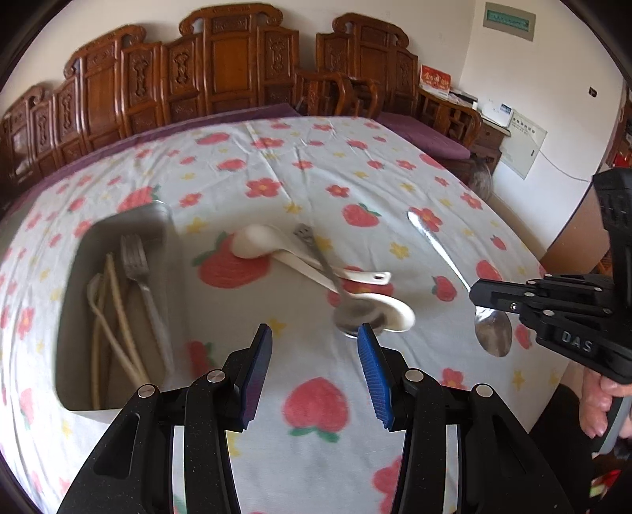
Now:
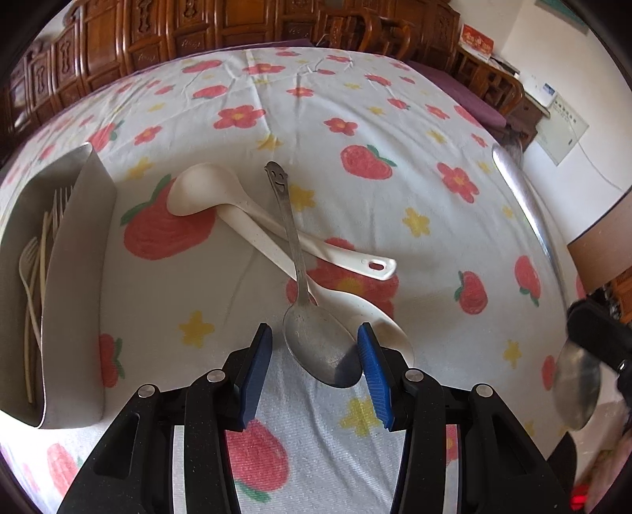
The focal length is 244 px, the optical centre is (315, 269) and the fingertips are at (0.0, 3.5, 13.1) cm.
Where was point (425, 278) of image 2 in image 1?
[411, 283]
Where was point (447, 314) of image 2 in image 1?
[429, 302]
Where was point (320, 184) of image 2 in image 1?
[333, 234]
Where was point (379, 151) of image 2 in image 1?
[367, 206]
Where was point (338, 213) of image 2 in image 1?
[349, 250]
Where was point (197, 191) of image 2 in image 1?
[261, 241]
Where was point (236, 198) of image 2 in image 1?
[287, 245]
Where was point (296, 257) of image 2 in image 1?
[332, 278]
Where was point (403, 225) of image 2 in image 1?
[390, 253]
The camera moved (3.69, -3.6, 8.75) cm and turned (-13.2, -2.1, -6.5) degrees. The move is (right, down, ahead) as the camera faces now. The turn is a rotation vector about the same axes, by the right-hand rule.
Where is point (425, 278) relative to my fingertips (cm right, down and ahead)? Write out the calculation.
In image 1: (411, 283)
Lens distortion: small
Corrected for the turn = (411, 283) rotated by (13.2, 2.1, 6.5) degrees = (423, 238)
Parallax in y = 238 - 278 = -40 px
Pixels from centre = 238 - 269 = -31 px
Depth = (focal length × move down - pixels from centre × move ahead) / parallax = (244 × (-3.6) - (-31) × 8.75) / (-40) = (-878.4 - (-271.25)) / (-40) = -607.15 / (-40) = 15.2 cm
Right of the camera ≈ 7.4 cm
Down from the camera ≈ 0.7 cm
Offset = (right, down, depth) - fingertips = (7.4, 0.7, 15.2) - (0.0, 3.5, 13.1) = (7.4, -2.8, 2.1) cm
Is that point where the fingertips would close? no
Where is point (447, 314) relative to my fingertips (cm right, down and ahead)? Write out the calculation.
In image 1: (429, 302)
Lens distortion: large, but it has little effect on this depth
Corrected for the turn = (429, 302) rotated by (13.2, 2.1, 6.5) degrees = (437, 259)
Parallax in y = 259 - 314 = -55 px
Pixels from centre = 259 - 269 = -10 px
Depth = (focal length × move down - pixels from centre × move ahead) / parallax = (244 × (-3.6) - (-10) × 8.75) / (-55) = (-878.4 - (-87.5)) / (-55) = -790.9 / (-55) = 14.4 cm
Right of the camera ≈ 8.9 cm
Down from the camera ≈ 3.0 cm
Offset = (right, down, depth) - fingertips = (8.9, 3.0, 14.4) - (0.0, 3.5, 13.1) = (8.9, -0.5, 1.3) cm
Is that point where the fingertips would close? no
